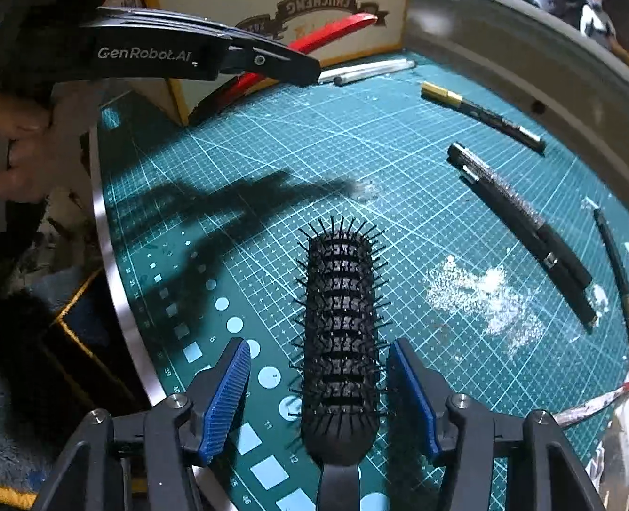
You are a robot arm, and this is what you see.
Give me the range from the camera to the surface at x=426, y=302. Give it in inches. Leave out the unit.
5.4
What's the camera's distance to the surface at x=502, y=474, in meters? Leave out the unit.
0.087
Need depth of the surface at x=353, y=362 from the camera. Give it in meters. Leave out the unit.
0.105
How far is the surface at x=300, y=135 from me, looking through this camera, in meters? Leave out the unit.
0.214
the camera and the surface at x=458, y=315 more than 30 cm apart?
No.
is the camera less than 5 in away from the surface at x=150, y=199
No.
